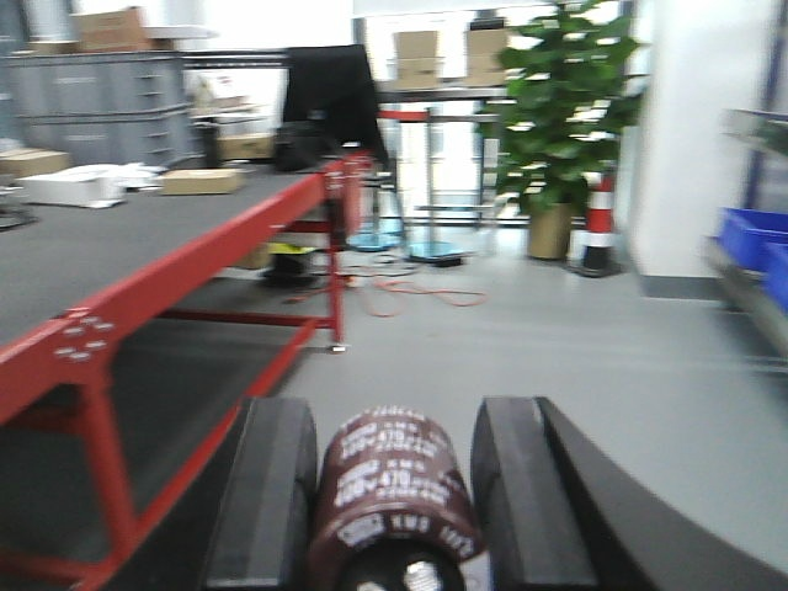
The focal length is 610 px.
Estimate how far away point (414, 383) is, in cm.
230.9
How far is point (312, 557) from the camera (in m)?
0.093
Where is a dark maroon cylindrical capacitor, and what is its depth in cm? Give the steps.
Position in the image: (392, 499)
Edges: (318, 498), (468, 498)
Size in pixels = 468 - 318 = 150 px
Real size ~ 2.5 cm
Depth = focal length * real size / size in pixels = 610 * 2.5 / 150 = 10.2 cm
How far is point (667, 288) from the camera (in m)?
2.989
